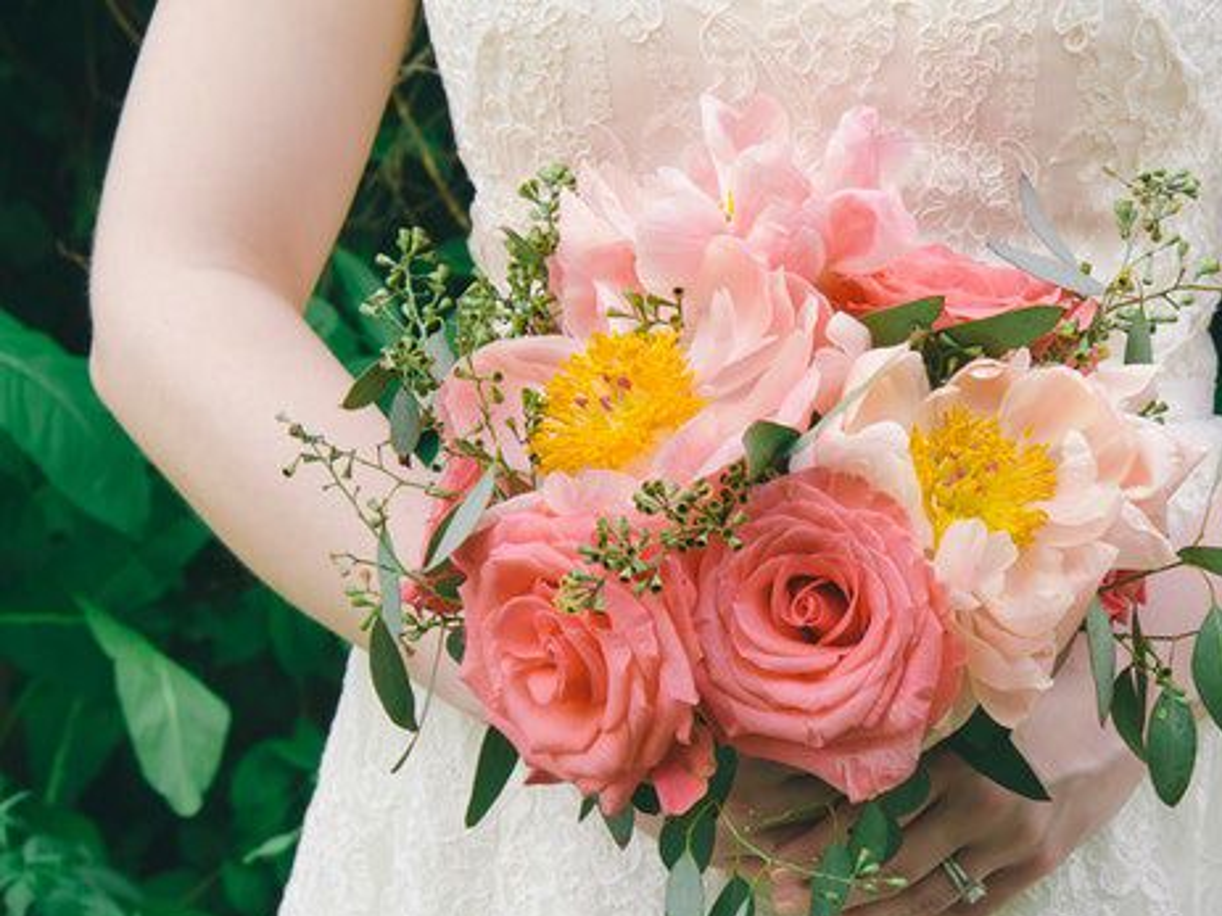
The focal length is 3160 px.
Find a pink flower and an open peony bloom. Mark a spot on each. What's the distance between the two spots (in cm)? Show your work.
Pink flower: pixel (1009, 494), depth ~ 92.5 cm
Open peony bloom: pixel (663, 381), depth ~ 91.9 cm
Difference across the image ~ 10.6 cm
Depth difference = 92.5 - 91.9 = 0.6 cm
Total distance = sqrt(difference across the image**2 + depth difference**2) = sqrt(10.6**2 + 0.6**2) = 10.6 cm
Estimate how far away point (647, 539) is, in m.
0.898
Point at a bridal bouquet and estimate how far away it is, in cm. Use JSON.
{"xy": [782, 492], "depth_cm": 91.4}
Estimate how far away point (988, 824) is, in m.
1.024
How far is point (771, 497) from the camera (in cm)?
91.5
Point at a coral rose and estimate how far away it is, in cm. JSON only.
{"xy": [581, 658], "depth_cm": 91.1}
